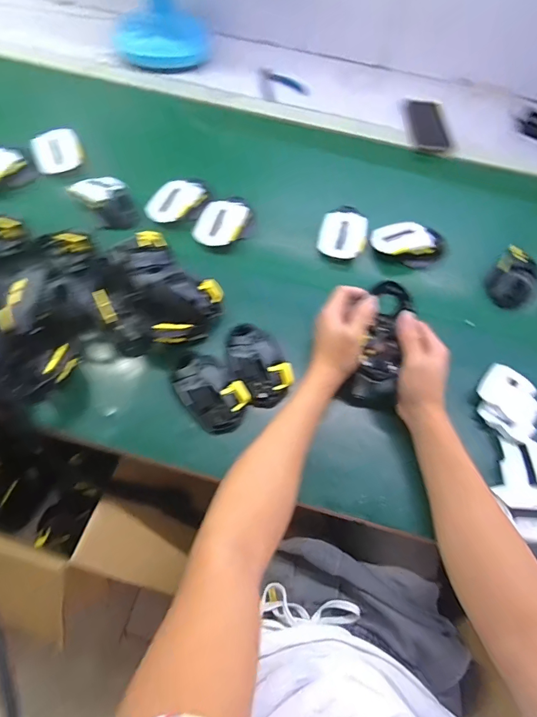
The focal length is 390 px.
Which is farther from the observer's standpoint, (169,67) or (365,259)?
(169,67)

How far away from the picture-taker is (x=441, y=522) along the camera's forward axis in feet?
1.395

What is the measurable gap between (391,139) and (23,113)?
868 mm

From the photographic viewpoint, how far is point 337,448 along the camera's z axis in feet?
1.615

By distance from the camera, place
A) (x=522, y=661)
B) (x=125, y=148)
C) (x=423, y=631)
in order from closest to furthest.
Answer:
(x=522, y=661)
(x=423, y=631)
(x=125, y=148)

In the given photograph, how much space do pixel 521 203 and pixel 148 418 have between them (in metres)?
0.756

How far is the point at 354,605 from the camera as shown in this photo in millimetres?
470

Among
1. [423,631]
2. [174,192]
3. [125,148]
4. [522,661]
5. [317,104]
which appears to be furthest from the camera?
[125,148]

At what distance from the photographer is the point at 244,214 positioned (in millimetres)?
610

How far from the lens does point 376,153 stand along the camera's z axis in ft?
2.756

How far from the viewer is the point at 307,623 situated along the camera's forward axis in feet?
1.432

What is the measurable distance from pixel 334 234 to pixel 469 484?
0.396 m

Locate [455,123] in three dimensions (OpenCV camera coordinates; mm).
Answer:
(390, -489, 844)

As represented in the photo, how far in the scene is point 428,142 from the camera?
773 mm

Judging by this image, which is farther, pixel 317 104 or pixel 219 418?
pixel 317 104

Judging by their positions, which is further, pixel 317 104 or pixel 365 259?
pixel 317 104

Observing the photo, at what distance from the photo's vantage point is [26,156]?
2.104ft

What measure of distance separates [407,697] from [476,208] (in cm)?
78.1

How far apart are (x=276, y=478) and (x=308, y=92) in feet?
2.606

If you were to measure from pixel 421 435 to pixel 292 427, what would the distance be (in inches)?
6.08

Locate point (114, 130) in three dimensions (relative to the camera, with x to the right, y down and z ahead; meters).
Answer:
(-0.399, -0.587, 1.018)

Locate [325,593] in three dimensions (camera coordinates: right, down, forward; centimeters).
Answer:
(7.0, 29.1, 48.4)

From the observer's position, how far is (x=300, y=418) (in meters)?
0.430
